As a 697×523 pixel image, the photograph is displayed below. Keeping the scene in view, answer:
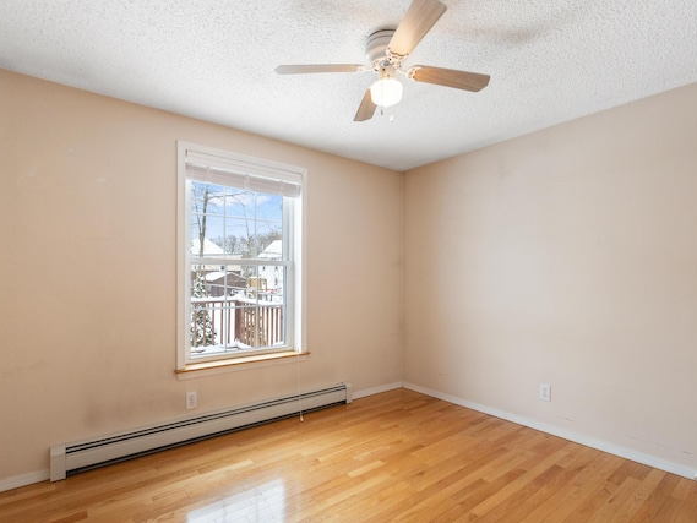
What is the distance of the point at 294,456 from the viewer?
2.63m

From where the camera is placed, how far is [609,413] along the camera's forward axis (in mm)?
2764

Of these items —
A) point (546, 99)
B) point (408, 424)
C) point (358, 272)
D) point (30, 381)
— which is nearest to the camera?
point (30, 381)

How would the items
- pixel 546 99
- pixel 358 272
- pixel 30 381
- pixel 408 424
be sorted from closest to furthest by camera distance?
pixel 30 381, pixel 546 99, pixel 408 424, pixel 358 272

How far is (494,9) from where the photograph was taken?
5.74 feet

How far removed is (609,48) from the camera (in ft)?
6.78

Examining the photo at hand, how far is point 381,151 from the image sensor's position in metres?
3.73

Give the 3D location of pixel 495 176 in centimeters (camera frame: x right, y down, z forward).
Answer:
(137, -79, 352)

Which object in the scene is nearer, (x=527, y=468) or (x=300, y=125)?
(x=527, y=468)

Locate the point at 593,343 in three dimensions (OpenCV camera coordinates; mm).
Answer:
(1851, 621, 2861)

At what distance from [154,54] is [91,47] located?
32cm

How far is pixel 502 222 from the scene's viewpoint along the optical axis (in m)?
3.46

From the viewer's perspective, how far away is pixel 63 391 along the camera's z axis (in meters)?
2.34

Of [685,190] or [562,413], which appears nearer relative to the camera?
[685,190]

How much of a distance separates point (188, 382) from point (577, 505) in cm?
267

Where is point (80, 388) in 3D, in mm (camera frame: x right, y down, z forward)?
(-1762, 835, 2402)

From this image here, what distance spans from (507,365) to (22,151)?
397 cm

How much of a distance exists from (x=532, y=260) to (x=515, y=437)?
1460 mm

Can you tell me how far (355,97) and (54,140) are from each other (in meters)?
1.98

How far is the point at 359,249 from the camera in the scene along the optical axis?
4.02m

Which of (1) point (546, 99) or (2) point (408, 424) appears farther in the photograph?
(2) point (408, 424)

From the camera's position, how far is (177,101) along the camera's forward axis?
2.63 meters

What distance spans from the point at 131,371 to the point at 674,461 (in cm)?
369
